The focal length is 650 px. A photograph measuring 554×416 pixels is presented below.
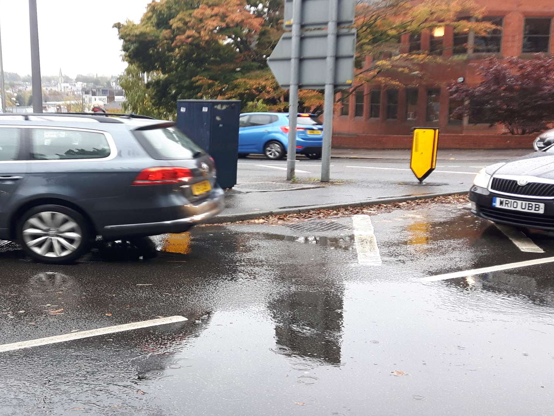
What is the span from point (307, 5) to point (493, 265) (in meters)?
7.73

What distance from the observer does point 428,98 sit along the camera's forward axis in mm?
31143

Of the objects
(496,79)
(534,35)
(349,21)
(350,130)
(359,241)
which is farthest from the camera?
(350,130)

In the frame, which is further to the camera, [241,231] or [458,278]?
[241,231]

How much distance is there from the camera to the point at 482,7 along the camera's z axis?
28.1m

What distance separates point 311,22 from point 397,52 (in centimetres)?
1492

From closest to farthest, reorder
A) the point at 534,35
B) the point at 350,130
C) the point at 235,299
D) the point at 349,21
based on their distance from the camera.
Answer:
the point at 235,299, the point at 349,21, the point at 534,35, the point at 350,130

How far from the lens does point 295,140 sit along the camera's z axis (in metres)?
13.1

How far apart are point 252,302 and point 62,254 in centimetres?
230

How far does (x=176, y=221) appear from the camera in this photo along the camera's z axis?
6.55 m

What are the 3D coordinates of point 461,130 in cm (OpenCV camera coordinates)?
(839, -352, 3008)

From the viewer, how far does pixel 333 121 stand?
36.2 meters

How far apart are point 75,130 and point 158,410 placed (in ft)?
12.9

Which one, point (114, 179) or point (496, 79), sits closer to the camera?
point (114, 179)

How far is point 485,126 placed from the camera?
29.3 m

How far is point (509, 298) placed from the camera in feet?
18.3

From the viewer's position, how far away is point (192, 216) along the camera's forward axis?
6690 mm

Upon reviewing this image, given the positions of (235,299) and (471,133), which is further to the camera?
(471,133)

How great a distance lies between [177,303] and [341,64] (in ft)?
27.8

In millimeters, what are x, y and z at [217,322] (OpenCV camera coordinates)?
(-445, 854, 4884)

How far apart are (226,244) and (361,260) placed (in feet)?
5.51

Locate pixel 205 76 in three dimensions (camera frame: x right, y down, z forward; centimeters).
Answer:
(-294, -540, 2671)

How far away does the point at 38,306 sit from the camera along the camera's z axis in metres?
5.18
